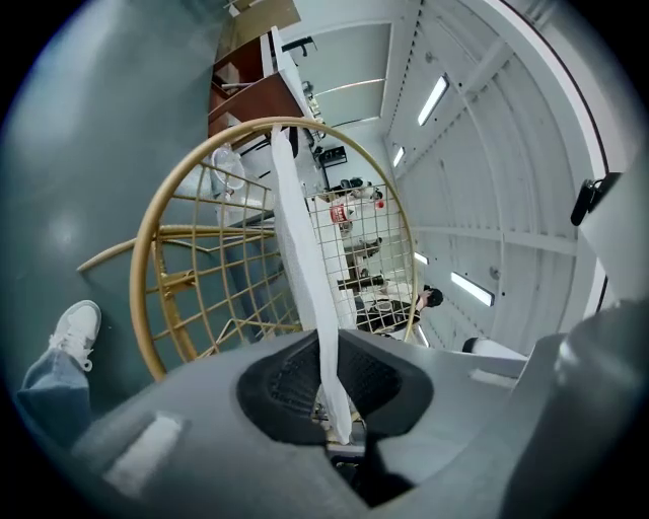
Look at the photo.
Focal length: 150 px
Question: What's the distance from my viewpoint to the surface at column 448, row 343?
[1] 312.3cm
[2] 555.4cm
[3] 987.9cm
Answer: 1

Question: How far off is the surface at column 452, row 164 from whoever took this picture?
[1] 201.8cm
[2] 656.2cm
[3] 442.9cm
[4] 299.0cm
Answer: 1

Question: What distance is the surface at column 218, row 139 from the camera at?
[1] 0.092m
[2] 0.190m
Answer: 1

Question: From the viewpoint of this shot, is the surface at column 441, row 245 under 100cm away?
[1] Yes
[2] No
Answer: 2

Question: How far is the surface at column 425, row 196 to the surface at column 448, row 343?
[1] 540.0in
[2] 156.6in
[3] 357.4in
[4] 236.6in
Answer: 2

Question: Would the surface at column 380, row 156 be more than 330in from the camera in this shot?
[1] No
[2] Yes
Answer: 1

